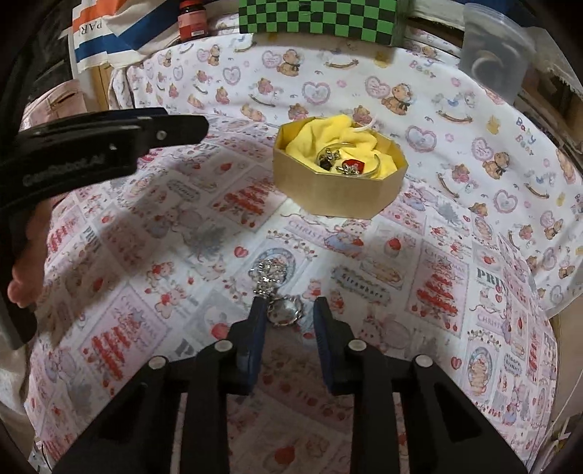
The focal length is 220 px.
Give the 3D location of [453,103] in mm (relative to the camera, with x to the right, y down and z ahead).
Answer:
(162, -141, 142)

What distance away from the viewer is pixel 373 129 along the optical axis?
0.218 metres

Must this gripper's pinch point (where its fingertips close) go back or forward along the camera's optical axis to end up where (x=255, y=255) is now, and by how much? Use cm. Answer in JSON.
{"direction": "forward", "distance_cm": 2.6}

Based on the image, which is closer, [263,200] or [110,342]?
[110,342]

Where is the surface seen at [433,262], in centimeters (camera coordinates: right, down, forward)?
(11.8, 1.4, 15.5)

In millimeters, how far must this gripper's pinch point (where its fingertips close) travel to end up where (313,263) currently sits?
37

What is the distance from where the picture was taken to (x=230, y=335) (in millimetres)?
84

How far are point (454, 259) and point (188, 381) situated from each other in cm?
20.8

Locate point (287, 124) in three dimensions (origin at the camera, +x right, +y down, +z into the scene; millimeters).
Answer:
(-2, -121, 201)

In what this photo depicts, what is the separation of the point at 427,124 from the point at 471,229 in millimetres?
121

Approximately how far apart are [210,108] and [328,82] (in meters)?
0.213

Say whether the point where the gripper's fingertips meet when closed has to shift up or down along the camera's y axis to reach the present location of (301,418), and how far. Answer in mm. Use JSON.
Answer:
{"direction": "down", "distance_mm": 55}

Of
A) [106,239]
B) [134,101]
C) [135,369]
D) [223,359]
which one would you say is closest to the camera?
[223,359]

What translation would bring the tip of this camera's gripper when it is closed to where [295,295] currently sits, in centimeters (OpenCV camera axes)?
(0.2, -0.6, 0.8)

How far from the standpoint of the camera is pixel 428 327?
12.4 centimetres

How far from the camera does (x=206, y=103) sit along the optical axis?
0.304 meters

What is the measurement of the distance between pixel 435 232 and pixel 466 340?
0.104 m

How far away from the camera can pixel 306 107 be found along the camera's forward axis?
24.0 cm

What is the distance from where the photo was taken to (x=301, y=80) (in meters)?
0.213

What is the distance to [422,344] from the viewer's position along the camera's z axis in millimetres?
117

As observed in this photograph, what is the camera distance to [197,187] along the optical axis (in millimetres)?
193

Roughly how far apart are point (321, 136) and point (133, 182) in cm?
21.9

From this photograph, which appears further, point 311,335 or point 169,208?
point 169,208

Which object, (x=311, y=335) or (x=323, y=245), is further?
(x=323, y=245)

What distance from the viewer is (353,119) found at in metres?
0.223

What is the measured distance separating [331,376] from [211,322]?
0.082m

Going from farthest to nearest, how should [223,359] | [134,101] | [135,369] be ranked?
[134,101] > [135,369] > [223,359]
